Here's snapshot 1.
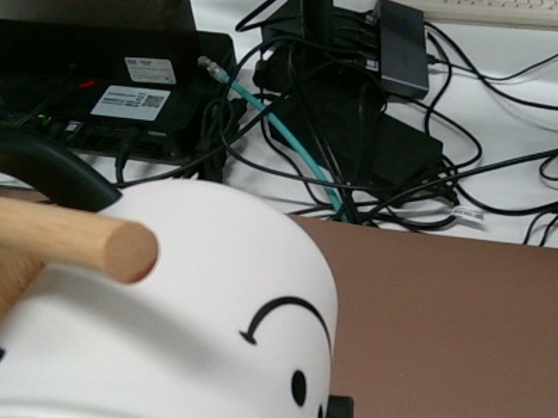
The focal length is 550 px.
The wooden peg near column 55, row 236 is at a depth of 9.8 cm.
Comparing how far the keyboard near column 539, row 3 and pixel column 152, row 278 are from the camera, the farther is the keyboard near column 539, row 3.
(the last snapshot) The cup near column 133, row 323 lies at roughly 11.5 cm from the camera.
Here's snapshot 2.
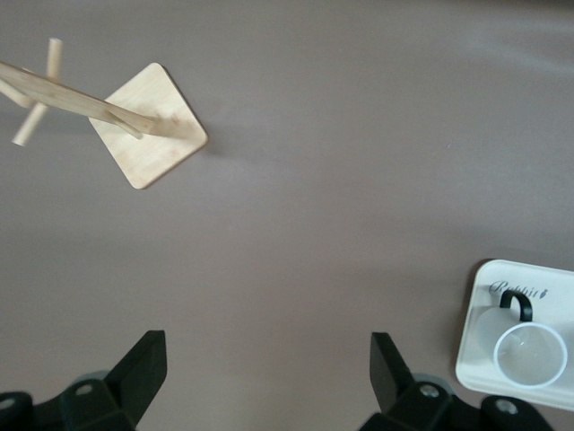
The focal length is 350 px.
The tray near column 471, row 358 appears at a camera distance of 57.1 cm.
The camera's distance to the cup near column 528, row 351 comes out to 55.1 cm.
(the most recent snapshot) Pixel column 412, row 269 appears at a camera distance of 57.4 cm.
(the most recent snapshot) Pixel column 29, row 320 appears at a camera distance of 66.1 cm.
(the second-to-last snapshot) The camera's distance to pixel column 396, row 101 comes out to 65.6 cm.
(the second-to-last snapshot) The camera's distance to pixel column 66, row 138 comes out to 61.4 cm.
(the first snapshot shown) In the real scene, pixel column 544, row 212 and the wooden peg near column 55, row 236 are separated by 50.5 cm, point to point.
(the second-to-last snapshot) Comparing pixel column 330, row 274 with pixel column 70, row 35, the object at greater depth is pixel column 70, row 35.
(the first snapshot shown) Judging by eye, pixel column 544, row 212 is 50.6 cm from the camera.
